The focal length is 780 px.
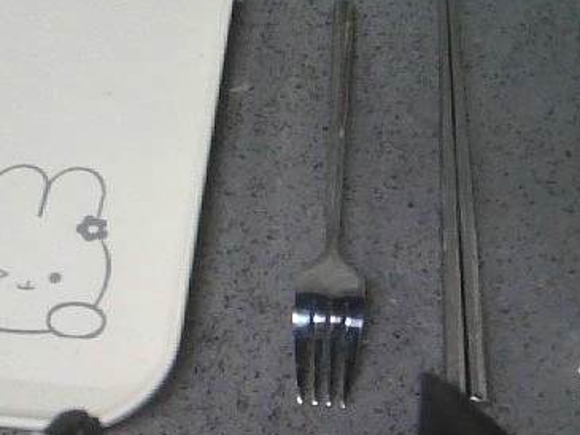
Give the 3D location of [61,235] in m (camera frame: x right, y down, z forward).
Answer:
(-0.086, 0.007, 0.289)

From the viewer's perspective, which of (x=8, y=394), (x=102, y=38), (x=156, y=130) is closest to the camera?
(x=8, y=394)

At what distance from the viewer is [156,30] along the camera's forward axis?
343 millimetres

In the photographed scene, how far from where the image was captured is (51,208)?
29.5 cm

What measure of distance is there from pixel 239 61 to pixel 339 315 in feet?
0.420

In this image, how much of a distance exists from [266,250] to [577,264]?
0.112 m

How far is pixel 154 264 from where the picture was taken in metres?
0.284

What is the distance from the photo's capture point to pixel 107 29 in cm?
34.4

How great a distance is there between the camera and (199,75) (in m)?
0.330

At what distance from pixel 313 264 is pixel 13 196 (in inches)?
4.67

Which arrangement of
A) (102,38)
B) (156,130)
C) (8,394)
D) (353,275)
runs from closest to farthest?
(8,394) → (353,275) → (156,130) → (102,38)

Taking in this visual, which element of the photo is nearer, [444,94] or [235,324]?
[235,324]

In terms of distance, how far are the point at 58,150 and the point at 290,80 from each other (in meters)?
0.100

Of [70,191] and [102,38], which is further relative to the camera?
[102,38]

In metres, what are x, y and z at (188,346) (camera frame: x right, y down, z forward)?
(-0.035, 0.045, 0.269)

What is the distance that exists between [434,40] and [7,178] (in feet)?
0.617

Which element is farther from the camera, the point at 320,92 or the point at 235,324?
the point at 320,92

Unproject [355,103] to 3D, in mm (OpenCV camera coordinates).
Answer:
(27, -47, 326)

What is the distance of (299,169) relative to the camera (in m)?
0.309

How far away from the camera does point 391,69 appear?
13.24 inches

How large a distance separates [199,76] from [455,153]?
11.0 cm

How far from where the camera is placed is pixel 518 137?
0.319m

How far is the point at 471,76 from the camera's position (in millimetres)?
335
